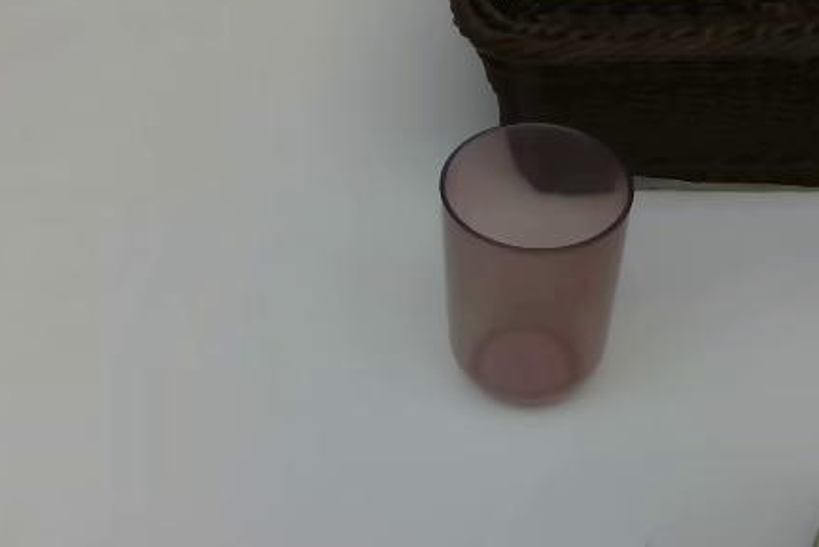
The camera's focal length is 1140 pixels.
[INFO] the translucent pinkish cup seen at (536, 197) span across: 63 mm
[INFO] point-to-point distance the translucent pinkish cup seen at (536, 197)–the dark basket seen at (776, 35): 120 mm
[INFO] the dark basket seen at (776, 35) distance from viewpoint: 461 mm
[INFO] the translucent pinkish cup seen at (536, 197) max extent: 110 mm
